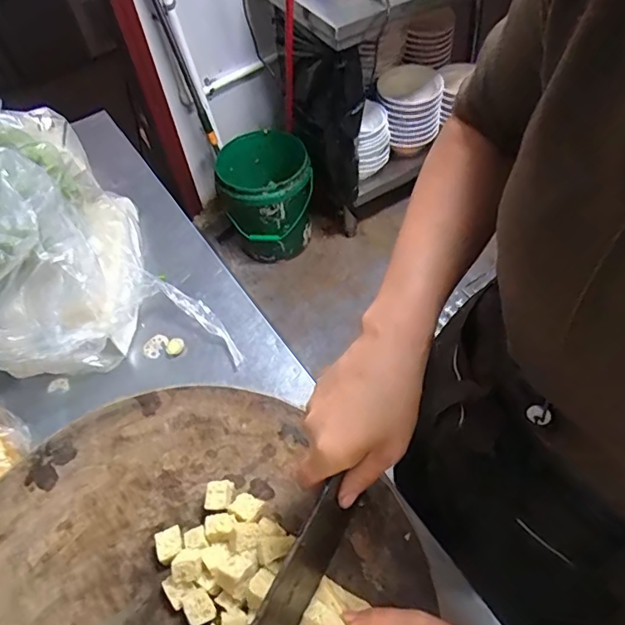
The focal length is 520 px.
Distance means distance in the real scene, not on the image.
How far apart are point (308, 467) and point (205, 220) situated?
5.209ft

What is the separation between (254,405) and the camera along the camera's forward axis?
55.9cm

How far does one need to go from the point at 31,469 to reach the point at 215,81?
4.413 ft

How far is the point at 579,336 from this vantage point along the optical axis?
255 mm

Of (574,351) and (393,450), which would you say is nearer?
(574,351)

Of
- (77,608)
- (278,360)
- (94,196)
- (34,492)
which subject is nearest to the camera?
(77,608)

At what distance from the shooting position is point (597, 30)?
222 mm

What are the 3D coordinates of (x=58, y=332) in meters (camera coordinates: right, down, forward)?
(-0.301, 0.024, 0.614)

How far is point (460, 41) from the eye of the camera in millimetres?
1688

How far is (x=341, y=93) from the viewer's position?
4.483 feet

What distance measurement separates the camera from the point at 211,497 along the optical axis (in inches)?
19.08

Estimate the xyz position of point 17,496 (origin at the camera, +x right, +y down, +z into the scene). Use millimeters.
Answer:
(-296, 185, 520)

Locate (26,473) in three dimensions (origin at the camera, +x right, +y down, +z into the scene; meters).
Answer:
(-0.295, 0.166, 0.535)

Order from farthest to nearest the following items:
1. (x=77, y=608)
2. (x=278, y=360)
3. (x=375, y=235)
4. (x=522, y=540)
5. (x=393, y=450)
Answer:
(x=375, y=235), (x=278, y=360), (x=77, y=608), (x=522, y=540), (x=393, y=450)

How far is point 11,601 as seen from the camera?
1.526 feet

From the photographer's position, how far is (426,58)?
1.629m

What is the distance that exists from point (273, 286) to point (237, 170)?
14.77 inches

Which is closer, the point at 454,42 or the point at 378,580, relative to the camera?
the point at 378,580

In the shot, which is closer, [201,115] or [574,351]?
[574,351]

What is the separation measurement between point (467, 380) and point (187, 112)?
143.5cm

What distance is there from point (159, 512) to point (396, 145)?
140.8cm

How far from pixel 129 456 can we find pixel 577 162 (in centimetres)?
48.3

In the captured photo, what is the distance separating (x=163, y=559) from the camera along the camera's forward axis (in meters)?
0.462
